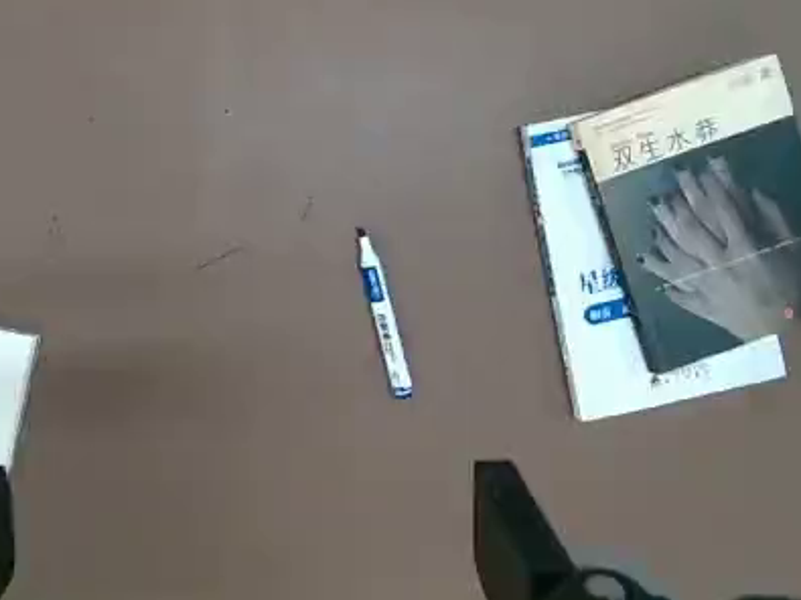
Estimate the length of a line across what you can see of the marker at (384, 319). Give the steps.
Real span: about 13.4 cm
Endpoints: (362, 229), (403, 396)
Span in the image = sqrt((403 - 362)^2 + (396 - 229)^2) = 172 px
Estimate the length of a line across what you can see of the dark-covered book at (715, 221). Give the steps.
Real span: about 20.7 cm
Endpoints: (673, 87), (753, 338)
Span in the image = sqrt((753 - 673)^2 + (338 - 87)^2) = 263 px
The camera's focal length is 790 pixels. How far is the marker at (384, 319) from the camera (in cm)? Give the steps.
Distance from the camera = focal length * real span / span in the image = 790 * 13.4 / 172 = 61.5 cm
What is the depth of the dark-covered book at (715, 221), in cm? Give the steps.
Distance from the camera = focal length * real span / span in the image = 790 * 20.7 / 263 = 62.2 cm
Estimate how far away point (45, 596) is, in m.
0.607
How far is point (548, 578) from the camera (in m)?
0.103
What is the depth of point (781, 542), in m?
0.638
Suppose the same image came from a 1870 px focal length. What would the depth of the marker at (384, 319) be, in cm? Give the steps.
Distance from the camera = focal length * real span / span in the image = 1870 * 13.4 / 172 = 145.7 cm
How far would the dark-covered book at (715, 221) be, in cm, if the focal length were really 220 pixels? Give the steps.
Distance from the camera = focal length * real span / span in the image = 220 * 20.7 / 263 = 17.3 cm
